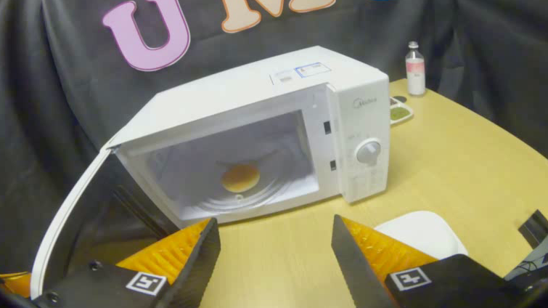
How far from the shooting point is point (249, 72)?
41.8cm

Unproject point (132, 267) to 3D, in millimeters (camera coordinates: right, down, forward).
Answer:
(-64, 63, 80)

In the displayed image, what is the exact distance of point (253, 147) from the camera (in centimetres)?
56.7

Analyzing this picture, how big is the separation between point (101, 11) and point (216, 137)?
0.610 meters

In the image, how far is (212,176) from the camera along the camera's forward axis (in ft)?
1.662

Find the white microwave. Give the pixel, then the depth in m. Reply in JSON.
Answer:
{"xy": [257, 105], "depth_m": 0.292}

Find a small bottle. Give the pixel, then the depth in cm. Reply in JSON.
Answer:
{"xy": [415, 68], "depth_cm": 55.3}

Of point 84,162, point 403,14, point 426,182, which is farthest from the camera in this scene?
point 84,162

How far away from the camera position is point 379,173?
1.171ft

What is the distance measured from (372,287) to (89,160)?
3.445 ft

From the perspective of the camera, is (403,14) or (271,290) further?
(403,14)

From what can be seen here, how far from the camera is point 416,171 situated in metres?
0.412

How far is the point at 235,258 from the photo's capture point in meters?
0.381

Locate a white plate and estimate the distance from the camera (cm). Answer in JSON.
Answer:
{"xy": [424, 230], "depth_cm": 30.0}

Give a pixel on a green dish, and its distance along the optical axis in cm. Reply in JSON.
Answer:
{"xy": [399, 112], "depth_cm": 57.1}

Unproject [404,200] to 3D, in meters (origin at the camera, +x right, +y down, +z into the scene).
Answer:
(0.237, 0.105, 0.370)

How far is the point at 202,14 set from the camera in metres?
0.519

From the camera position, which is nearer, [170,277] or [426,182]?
[170,277]

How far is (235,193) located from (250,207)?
51 mm

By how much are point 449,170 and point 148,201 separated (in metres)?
0.570

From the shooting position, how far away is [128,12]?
0.463 metres
